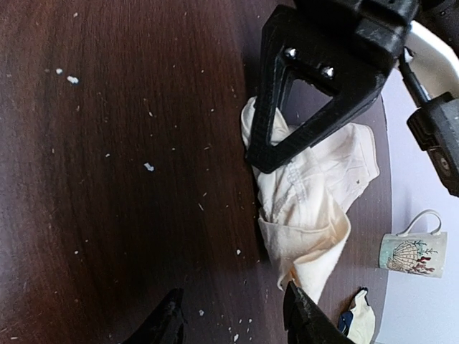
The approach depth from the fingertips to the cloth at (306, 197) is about 1.6 inches.
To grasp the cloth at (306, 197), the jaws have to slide right.
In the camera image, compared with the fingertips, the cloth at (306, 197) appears higher.
